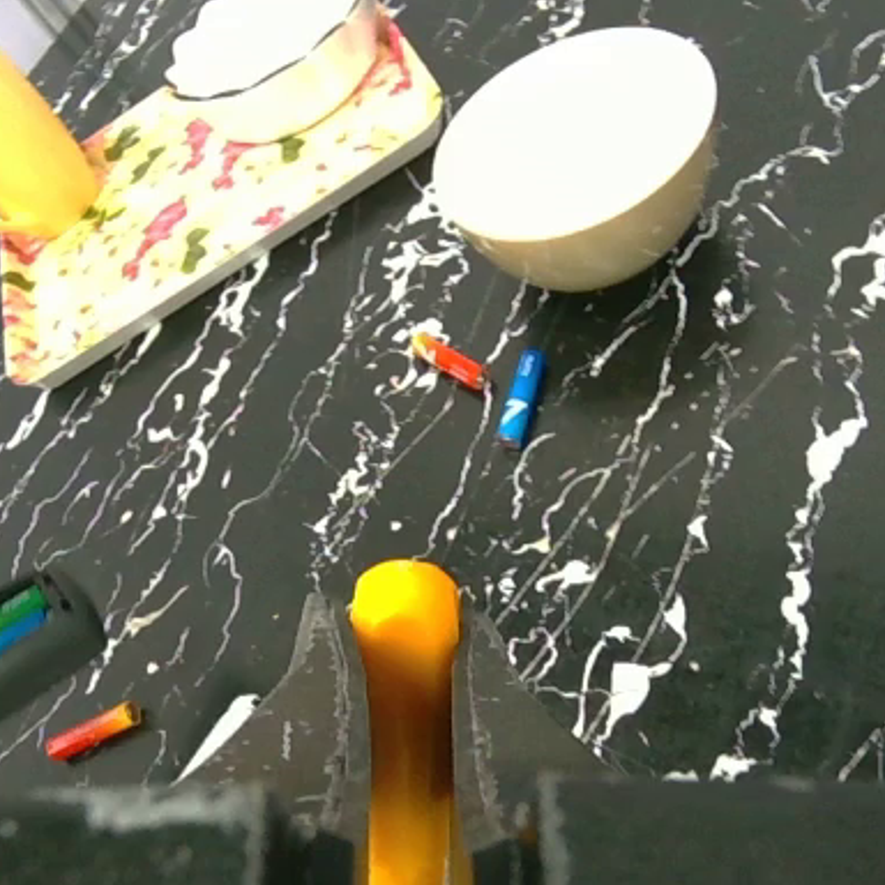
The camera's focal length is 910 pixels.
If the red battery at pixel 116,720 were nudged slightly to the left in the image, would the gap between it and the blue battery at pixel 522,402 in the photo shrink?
No.
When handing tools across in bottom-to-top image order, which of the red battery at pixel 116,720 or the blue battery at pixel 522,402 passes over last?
The blue battery.
